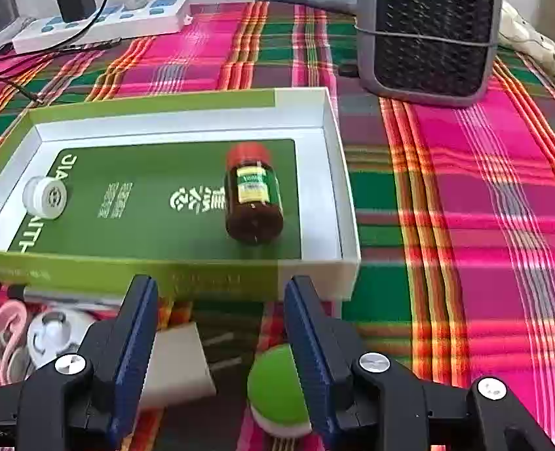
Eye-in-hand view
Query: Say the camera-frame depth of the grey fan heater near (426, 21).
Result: 258 millimetres
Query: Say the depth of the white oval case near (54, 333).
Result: 161 millimetres
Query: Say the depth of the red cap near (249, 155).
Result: 229 millimetres
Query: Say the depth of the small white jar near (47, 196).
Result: 224 millimetres
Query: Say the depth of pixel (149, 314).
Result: 102 millimetres
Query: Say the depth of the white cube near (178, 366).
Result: 162 millimetres
